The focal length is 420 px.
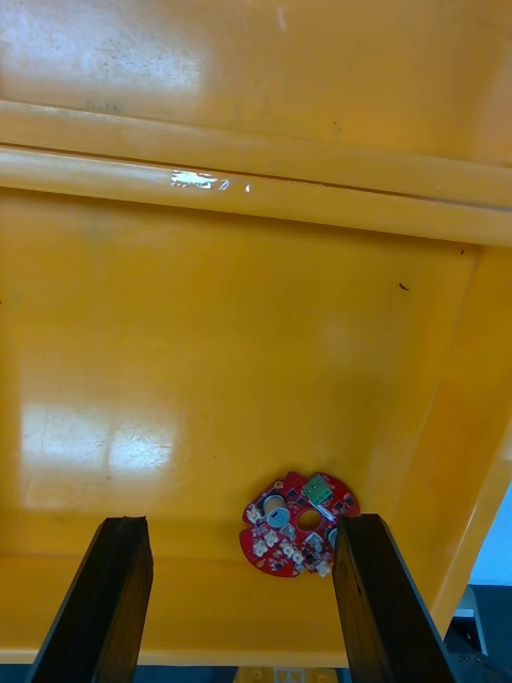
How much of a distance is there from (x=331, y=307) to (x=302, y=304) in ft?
0.059

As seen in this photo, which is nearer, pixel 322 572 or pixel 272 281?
pixel 272 281

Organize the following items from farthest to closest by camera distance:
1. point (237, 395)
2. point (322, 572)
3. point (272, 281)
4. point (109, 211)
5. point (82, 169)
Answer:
1. point (322, 572)
2. point (237, 395)
3. point (272, 281)
4. point (109, 211)
5. point (82, 169)

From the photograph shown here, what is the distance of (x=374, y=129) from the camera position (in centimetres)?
22.1

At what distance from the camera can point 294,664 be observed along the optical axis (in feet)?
0.904

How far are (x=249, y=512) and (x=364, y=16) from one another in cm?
30.0

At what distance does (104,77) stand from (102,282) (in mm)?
104

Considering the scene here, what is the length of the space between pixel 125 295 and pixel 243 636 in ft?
0.792

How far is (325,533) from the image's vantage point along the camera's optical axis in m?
0.311

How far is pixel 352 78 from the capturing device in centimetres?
21.1

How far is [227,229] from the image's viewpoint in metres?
0.234

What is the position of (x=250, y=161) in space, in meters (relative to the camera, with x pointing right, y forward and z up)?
(0.002, 0.162, 0.066)

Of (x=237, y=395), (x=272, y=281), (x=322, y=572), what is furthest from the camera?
(x=322, y=572)

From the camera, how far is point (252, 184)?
0.165 meters

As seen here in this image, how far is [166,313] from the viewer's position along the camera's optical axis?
0.817 feet

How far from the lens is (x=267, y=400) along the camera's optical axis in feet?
0.904

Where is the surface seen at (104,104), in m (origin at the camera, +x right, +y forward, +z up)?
(-0.071, 0.208, 0.113)

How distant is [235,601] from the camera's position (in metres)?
0.302

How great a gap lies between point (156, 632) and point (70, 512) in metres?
0.100

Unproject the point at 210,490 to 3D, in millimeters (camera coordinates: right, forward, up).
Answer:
(-25, 300, -114)

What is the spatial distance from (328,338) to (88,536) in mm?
229

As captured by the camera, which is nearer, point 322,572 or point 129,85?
point 129,85

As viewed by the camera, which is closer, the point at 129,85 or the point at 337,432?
the point at 129,85
